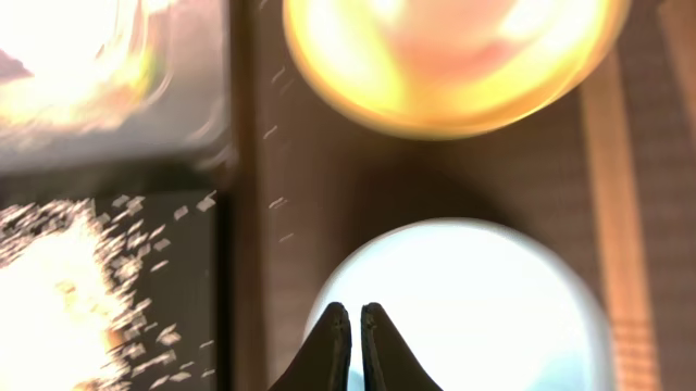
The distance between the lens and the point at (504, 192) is 20.0 cm.
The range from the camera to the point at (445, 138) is 20.9 cm.
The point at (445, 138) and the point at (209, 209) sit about 15.0 cm from each other.
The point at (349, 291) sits 20.0 cm from the camera.
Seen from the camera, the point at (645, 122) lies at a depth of 19.8 cm.
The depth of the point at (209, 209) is 21.8 cm.
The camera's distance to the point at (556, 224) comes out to 19.4 cm.
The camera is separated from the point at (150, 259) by 21.6 cm.
